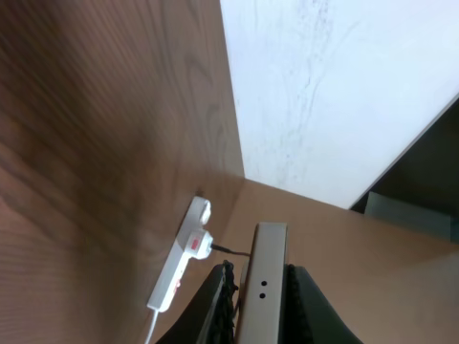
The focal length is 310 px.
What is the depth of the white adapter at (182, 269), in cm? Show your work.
True span ≈ 20.6 cm
Edges: (164, 311), (210, 205)
Span in the image = √((210 − 164)² + (311 − 205)²) = 116 px
Distance = focal length × true span / span in the image = 310 × 20.6 / 116 = 55.1 cm
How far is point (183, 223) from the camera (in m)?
0.578
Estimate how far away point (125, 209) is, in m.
0.364
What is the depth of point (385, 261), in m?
0.974
